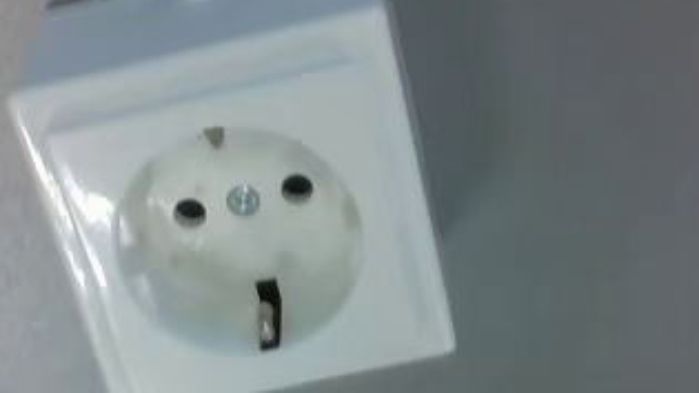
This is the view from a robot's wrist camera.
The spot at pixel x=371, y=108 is 1.9 inches above the table.
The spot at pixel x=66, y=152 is 1.9 inches above the table.
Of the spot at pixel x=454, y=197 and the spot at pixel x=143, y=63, the spot at pixel x=454, y=197 is lower.
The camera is 9.6 inches above the table.
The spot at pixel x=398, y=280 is 1.9 inches above the table.
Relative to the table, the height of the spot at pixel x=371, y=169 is 1.9 inches.
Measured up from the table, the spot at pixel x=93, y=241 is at 1.9 inches.
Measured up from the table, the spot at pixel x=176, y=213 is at 1.2 inches.
